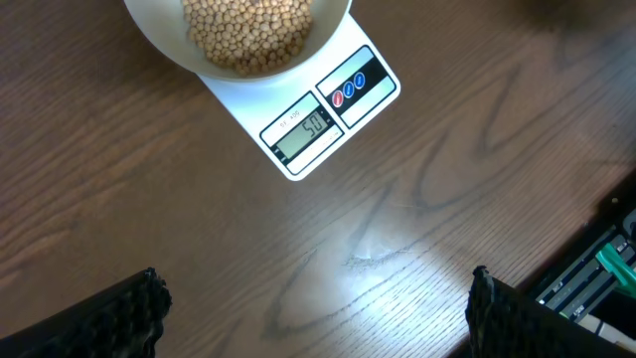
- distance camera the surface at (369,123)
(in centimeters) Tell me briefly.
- Depth: 34 cm.
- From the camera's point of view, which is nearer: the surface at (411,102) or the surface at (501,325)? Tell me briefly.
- Should be the surface at (501,325).
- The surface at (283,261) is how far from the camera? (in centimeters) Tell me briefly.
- Somewhere near 34 cm.
